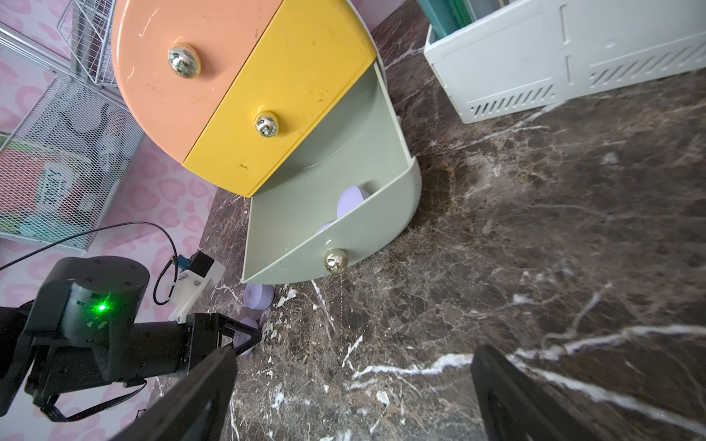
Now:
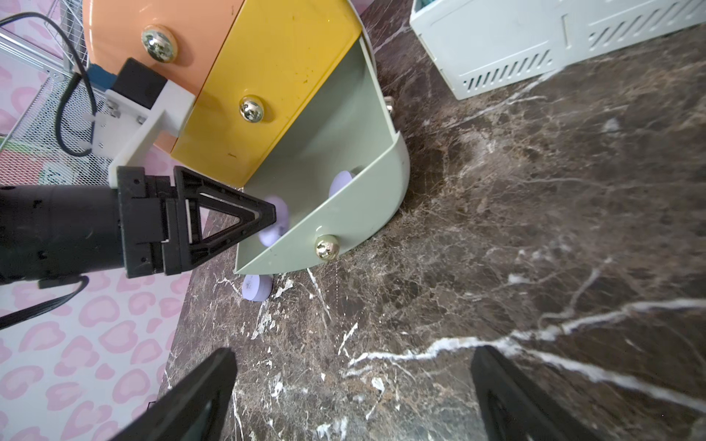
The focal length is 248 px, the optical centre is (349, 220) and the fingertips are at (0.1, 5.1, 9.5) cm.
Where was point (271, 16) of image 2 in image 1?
[293, 39]
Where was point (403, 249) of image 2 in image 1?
[409, 265]
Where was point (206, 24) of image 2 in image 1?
[229, 44]
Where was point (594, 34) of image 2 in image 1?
[594, 74]
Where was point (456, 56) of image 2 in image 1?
[465, 84]
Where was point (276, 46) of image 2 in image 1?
[295, 67]
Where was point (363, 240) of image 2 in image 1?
[370, 254]
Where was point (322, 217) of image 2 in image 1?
[333, 231]
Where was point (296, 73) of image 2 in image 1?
[311, 92]
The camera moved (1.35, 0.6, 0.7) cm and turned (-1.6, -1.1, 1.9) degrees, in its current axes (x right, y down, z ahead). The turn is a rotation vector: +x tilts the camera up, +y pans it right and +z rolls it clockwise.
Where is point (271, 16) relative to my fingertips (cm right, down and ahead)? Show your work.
Same point in image 1: (293, 39)
Lens distortion: small
Without the rotation = (293, 39) rotated by (1.6, 1.1, -1.9) degrees = (291, 31)
Shift in x = 291 - 271 = 20 px
Pixels from centre = 291 - 349 = -58 px
Depth = (focal length * move right - pixels from centre * move ahead) / shift = (248 * 1.35 - (-58) * 0.7) / 20 = (334.8 - (-40.6)) / 20 = 375.4 / 20 = 18.8 cm
Right of the camera: about -5.9 cm
Down from the camera: about -14.5 cm
From the fingertips = (right, down, depth) - fingertips = (-5.9, -14.5, 18.8) - (0.1, 5.1, 9.5) = (-6.0, -19.6, 9.3) cm
Between the fingers? no
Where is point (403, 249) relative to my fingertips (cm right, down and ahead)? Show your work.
Same point in image 1: (409, 265)
Lens distortion: small
Without the rotation = (409, 265) rotated by (1.6, 1.1, -1.9) degrees = (415, 256)
Shift in x = 415 - 403 = 12 px
Pixels from centre = 415 - 349 = 66 px
Depth = (focal length * move right - pixels from centre * move ahead) / shift = (248 * 1.35 - 66 * 0.7) / 12 = (334.8 - 46.2) / 12 = 288.6 / 12 = 24.1 cm
Right of the camera: about 5.2 cm
Down from the camera: about 2.6 cm
From the fingertips = (right, down, depth) - fingertips = (5.2, 2.6, 24.1) - (0.1, 5.1, 9.5) = (5.1, -2.5, 14.6) cm
Between the fingers? no
